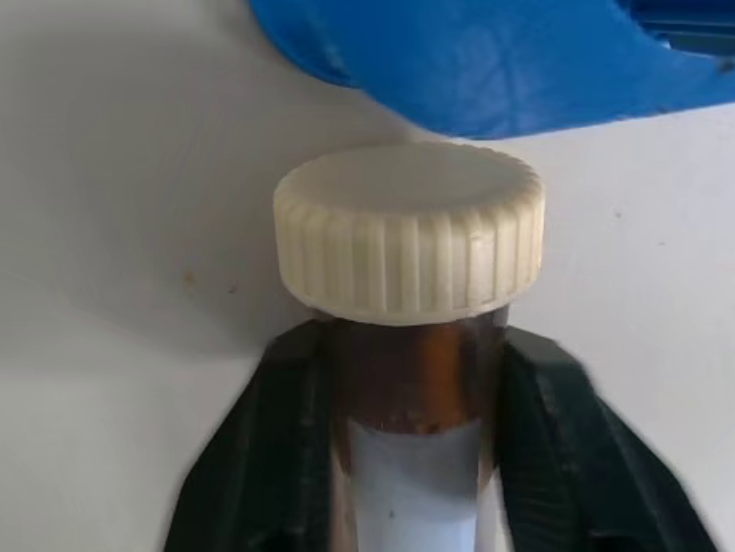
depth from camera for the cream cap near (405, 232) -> About 69 mm.
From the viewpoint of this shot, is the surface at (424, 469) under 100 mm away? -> Yes.
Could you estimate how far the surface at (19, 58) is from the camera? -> About 83 mm.
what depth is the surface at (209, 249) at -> About 100 mm.
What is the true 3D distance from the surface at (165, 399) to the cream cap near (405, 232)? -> About 64 mm.
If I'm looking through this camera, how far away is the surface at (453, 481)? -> About 87 mm.
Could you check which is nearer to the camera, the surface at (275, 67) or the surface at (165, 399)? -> The surface at (275, 67).
